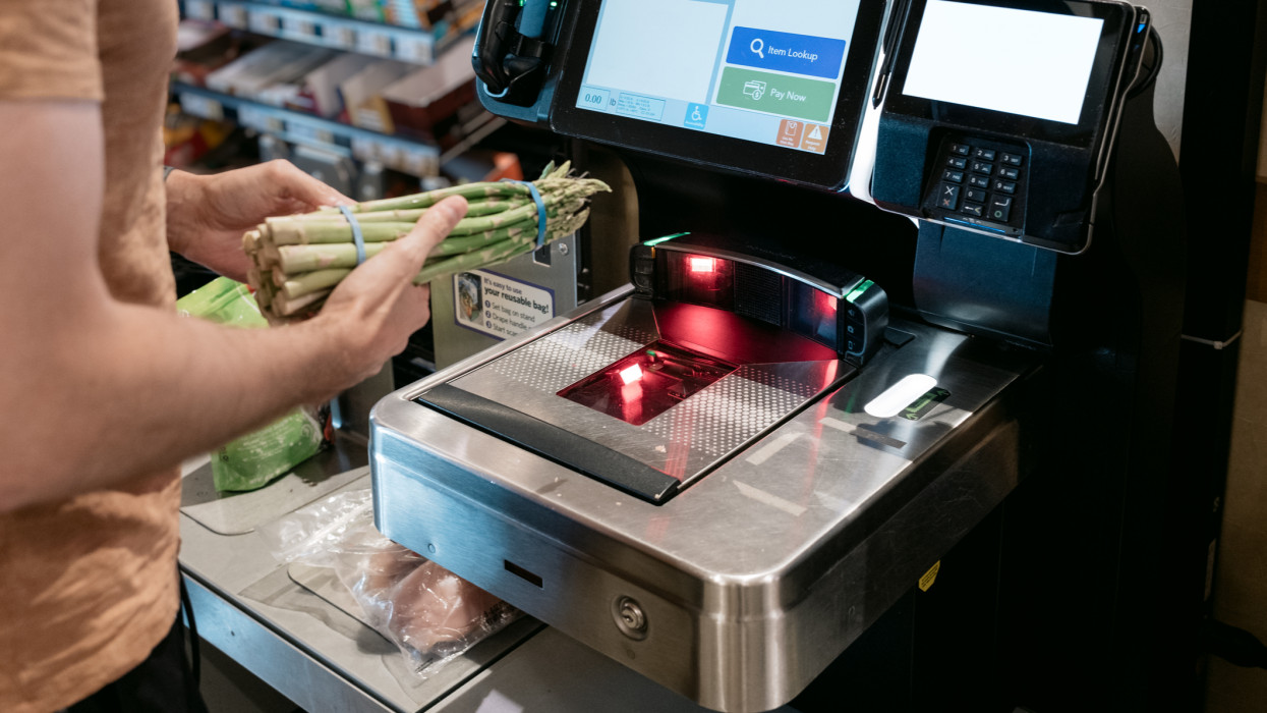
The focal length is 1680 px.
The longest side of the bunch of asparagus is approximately 0.2 meters.
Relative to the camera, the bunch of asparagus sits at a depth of 1.1 meters.
